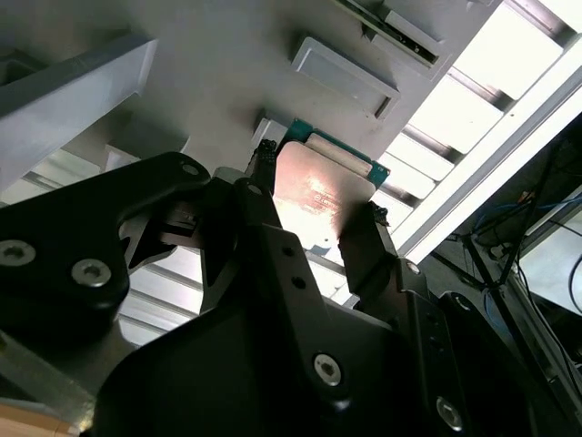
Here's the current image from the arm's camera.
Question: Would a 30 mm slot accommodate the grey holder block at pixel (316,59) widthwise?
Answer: yes

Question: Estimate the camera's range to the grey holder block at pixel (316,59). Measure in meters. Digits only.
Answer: 0.18

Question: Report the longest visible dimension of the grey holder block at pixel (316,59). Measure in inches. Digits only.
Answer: 2

